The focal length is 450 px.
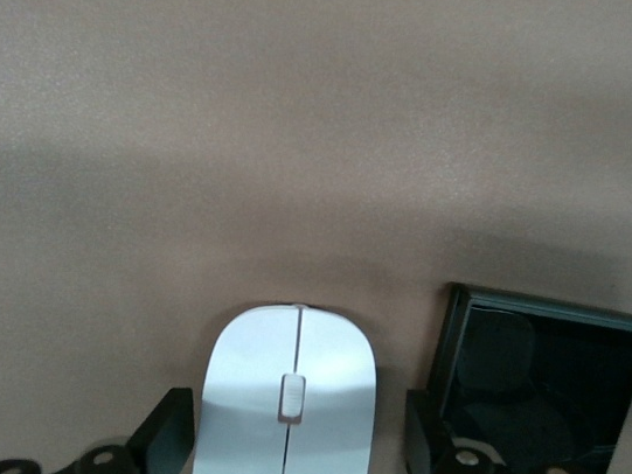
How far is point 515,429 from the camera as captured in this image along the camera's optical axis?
0.150 metres

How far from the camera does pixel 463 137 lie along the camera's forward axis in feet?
0.499

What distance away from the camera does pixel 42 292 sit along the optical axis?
0.148 metres

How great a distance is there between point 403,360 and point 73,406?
11.6 cm

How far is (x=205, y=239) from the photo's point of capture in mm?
150

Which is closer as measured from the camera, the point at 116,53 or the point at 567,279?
the point at 116,53

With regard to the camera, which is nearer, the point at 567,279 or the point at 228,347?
the point at 228,347

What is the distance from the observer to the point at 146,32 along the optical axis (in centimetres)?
14.1

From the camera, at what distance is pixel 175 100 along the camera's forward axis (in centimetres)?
14.4

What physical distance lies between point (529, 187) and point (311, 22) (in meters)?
0.092

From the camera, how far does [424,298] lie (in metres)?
0.158

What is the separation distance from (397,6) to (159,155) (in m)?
0.089

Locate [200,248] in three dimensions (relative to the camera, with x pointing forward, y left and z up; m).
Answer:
(0.151, 0.038, -0.004)

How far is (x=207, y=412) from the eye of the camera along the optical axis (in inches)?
5.47

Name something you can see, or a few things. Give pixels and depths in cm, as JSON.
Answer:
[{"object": "black phone", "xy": [546, 390], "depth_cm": 14.9}, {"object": "white mouse", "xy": [286, 425], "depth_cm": 13.9}]

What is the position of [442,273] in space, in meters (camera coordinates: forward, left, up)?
(0.158, -0.044, -0.013)

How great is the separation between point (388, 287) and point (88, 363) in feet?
0.346
